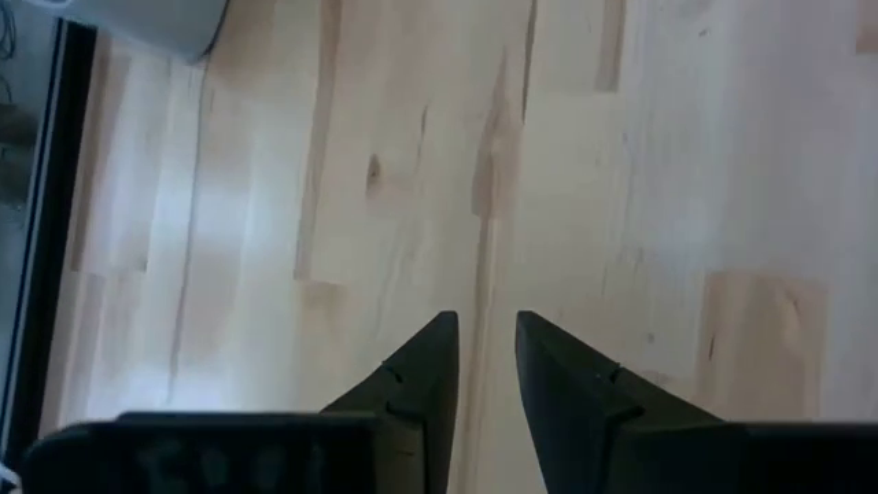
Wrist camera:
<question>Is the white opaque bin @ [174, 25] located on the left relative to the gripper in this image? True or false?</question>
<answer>true</answer>
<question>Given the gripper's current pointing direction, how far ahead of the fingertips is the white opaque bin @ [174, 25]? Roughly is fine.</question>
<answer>21 cm</answer>
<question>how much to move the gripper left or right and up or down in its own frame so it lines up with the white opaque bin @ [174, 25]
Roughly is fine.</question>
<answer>18 cm to the left; 9 cm up</answer>
